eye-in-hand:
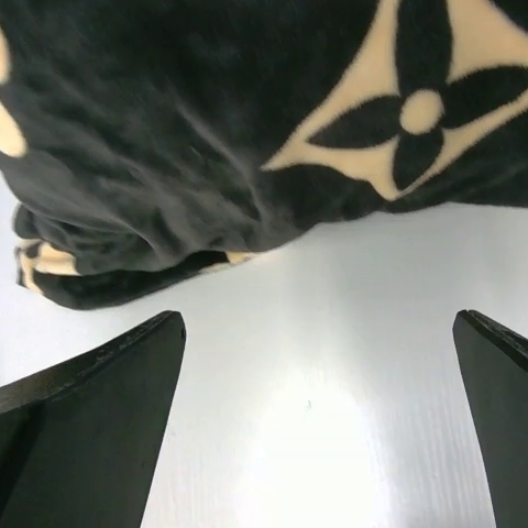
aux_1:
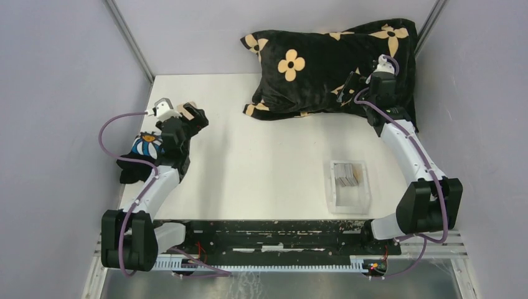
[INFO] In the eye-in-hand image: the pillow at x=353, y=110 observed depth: 8.9 inches
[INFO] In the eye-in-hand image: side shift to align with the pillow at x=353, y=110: Right 0.6 inches
